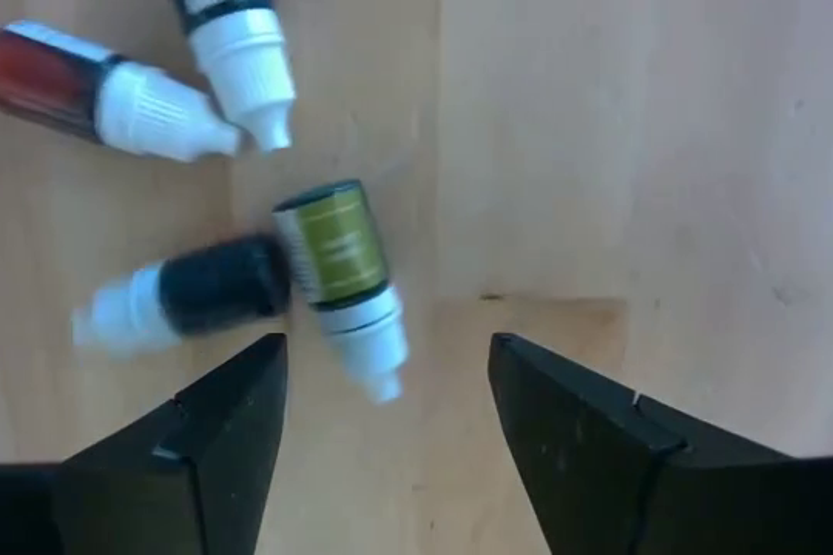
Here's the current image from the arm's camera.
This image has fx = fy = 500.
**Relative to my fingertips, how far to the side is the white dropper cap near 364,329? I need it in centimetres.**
Left: 0.8 cm.

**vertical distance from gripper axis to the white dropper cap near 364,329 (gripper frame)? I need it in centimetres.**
Up: 1.0 cm.

